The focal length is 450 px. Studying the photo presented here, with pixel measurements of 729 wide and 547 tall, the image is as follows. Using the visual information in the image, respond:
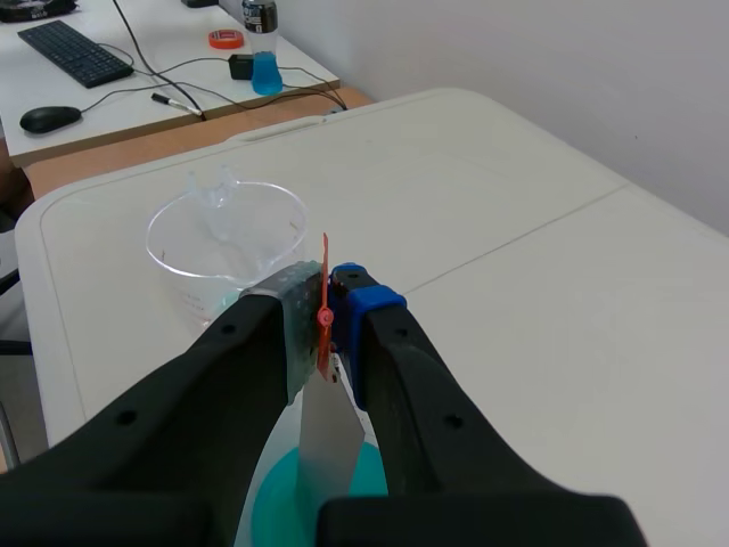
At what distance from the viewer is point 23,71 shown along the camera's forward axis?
1.025 m

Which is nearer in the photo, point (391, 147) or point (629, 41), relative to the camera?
point (391, 147)

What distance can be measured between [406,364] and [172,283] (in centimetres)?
31.3

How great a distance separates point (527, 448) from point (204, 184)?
358 millimetres

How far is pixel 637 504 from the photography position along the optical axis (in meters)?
0.252

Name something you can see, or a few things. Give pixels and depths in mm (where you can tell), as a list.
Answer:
- orange handle (325, 303)
- clear beaker (226, 242)
- blue solution (275, 506): 226 mm
- keyboard (72, 51): 1077 mm

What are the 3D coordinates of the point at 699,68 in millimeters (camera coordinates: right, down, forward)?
(370, -227, 493)

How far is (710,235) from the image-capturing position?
41.4 centimetres

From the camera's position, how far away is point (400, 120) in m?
0.535

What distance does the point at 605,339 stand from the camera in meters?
0.329

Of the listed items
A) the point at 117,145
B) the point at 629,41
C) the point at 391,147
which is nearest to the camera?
the point at 391,147

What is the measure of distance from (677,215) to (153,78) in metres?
1.085

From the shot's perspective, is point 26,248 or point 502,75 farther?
point 502,75

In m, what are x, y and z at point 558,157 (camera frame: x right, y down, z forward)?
(0.210, -0.126, 0.494)

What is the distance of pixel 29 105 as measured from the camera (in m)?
0.920

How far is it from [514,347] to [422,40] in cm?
70.5

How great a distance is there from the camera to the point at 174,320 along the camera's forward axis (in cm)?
32.4

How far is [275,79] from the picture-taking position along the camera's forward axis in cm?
100.8
